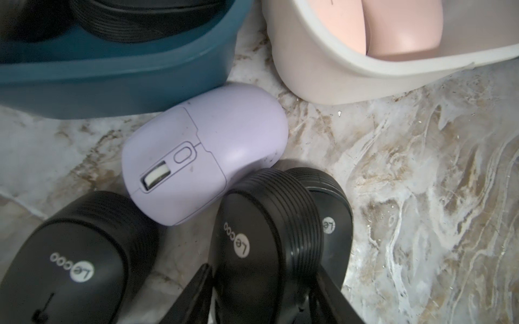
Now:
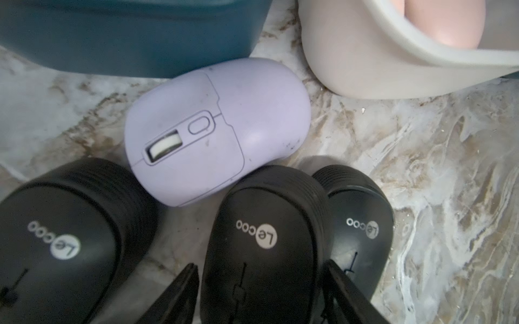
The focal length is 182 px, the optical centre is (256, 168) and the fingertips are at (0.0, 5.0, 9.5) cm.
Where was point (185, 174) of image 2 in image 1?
[175, 197]
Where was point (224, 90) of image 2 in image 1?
[202, 122]
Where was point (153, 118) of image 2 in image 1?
[144, 153]
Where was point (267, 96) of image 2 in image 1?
[241, 119]
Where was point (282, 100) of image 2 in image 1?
[256, 120]
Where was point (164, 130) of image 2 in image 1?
[154, 162]
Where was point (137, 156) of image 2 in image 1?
[135, 186]
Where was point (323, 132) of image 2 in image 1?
[303, 139]
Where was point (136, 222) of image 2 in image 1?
[139, 243]
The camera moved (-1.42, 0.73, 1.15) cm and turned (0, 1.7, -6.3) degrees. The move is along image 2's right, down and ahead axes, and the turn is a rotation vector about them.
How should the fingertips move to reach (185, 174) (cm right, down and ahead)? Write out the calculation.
In image 1: (175, 197)
Lens distortion: small
With the camera's turn undone = (175, 197) rotated by (0, -1.7, 6.3) degrees = (166, 188)
Parallax in x = 166 - 185 = -19 px
Pixels from centre = 166 - 256 = -90 px
Depth = (focal length * move right - pixels from centre * move ahead) / parallax = (182 * (-1.42) - (-90) * 1.15) / (-19) = (-258.44 - (-103.5)) / (-19) = -154.94 / (-19) = 8.2 cm
Right of the camera = (x - centre x) * depth / focal length = (185 - 256) * 8.2 / 182 = -3.2 cm
Down from the camera = (y - centre y) * depth / focal length = (174 - 168) * 8.2 / 182 = 0.3 cm
Offset = (right, down, depth) - fingertips = (-3.2, 0.3, 8.2) - (0.0, 5.0, 9.5) = (-3.2, -4.7, -1.3) cm
Would the fingertips close on that exact spot? no
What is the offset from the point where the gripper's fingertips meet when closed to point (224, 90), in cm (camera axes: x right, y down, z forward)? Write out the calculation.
In image 1: (202, 122)
Lens distortion: small
With the camera's turn undone = (202, 122) rotated by (0, -1.7, 6.3) degrees = (202, 116)
Parallax in y = 116 - 90 = 26 px
Pixels from centre = 116 - 168 = -52 px
Depth = (focal length * move down - pixels from centre * move ahead) / parallax = (182 * 0.73 - (-52) * 1.15) / 26 = (132.86 - (-59.8)) / 26 = 192.66 / 26 = 7.4 cm
Right of the camera: about -1.3 cm
Down from the camera: about -3.0 cm
Offset = (right, down, depth) - fingertips = (-1.3, -3.0, 7.4) - (0.0, 5.0, 9.5) = (-1.3, -8.0, -2.1) cm
Would the fingertips close on that exact spot? no
